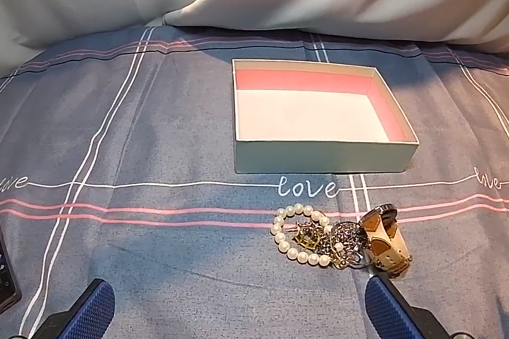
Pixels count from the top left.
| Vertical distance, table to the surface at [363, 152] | 2.4 centimetres. |
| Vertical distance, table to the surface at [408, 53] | 1.6 centimetres. |
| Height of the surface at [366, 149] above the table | 2.9 centimetres. |
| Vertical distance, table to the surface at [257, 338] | 0.0 centimetres. |
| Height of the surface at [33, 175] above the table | 0.0 centimetres. |
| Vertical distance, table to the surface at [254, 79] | 2.1 centimetres. |
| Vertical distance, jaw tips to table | 12.1 centimetres. |
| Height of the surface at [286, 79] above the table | 2.0 centimetres. |
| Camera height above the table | 24.5 centimetres. |
